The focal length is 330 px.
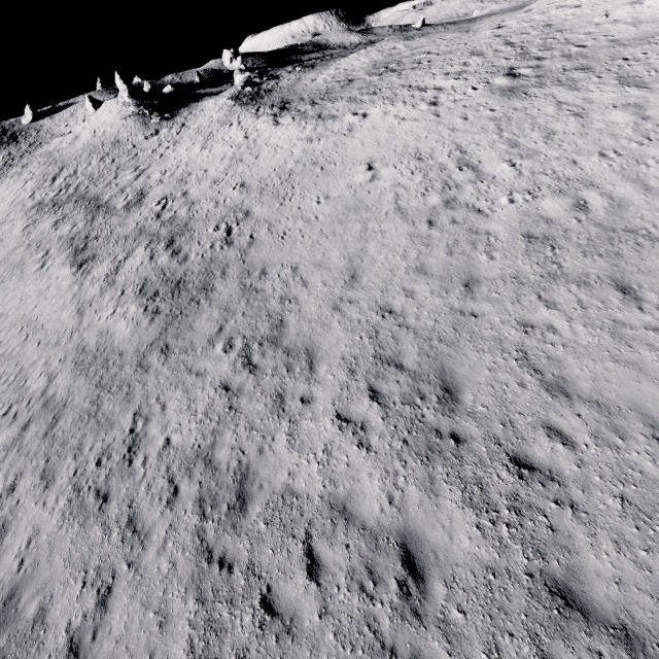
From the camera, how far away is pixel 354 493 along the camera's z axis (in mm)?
7418

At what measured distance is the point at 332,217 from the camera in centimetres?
1571

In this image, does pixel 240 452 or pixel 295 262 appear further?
pixel 295 262

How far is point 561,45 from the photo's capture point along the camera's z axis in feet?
65.7

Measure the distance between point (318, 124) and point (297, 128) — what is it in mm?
1768

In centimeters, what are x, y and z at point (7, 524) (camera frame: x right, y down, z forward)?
(-877, 532, 898)

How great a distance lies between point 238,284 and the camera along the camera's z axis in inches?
553

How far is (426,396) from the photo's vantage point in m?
8.63

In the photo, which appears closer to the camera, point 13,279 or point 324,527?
point 324,527

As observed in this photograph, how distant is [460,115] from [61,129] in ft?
207

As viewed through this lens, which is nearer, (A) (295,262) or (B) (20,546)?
(B) (20,546)

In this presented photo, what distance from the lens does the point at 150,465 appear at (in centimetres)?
920

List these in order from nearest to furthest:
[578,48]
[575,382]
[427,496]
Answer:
[427,496] < [575,382] < [578,48]

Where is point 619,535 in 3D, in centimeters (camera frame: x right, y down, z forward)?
(512, 365, 582)

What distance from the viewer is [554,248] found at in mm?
11016

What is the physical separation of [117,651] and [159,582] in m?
1.15

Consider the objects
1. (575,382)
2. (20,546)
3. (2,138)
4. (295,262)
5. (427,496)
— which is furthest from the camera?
(2,138)

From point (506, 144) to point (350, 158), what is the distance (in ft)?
26.7

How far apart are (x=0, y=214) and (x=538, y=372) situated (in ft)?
144

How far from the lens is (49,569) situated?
7.84 metres

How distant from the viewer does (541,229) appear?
11.8 metres

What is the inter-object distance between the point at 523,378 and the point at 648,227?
23.6ft

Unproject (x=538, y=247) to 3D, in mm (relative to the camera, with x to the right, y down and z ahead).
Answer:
(7119, -2795, 11250)
